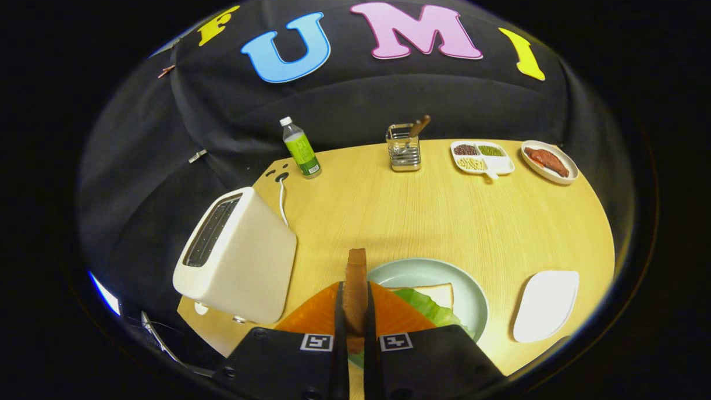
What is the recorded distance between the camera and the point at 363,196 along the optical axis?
0.438 metres

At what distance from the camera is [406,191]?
0.411 meters

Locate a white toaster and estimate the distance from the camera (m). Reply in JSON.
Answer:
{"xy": [235, 262], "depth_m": 0.187}

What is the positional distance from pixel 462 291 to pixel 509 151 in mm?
499

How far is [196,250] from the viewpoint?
0.634 ft

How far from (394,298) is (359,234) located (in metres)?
0.240

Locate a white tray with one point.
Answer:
[547,307]

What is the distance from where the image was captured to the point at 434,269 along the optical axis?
0.235 m

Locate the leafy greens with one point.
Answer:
(425, 307)

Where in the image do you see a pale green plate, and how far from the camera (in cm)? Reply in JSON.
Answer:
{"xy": [445, 273], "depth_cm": 22.5}

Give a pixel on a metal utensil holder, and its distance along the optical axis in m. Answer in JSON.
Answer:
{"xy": [404, 147], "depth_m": 0.423}

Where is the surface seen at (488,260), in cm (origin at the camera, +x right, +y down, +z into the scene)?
(20.8, 10.5, 23.1)

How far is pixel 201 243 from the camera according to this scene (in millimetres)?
206

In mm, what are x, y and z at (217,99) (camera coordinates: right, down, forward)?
(-620, -531, 566)

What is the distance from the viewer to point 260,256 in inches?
9.24

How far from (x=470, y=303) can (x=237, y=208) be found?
1.153ft

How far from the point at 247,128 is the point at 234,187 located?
0.353 metres

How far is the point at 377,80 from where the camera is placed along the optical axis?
48.7cm

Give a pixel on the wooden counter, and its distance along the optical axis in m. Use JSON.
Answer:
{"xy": [445, 213], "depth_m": 0.334}

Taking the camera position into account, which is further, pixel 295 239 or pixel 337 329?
pixel 295 239

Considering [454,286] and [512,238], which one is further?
[512,238]

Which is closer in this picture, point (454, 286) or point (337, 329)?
point (337, 329)

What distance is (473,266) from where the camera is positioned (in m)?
0.233
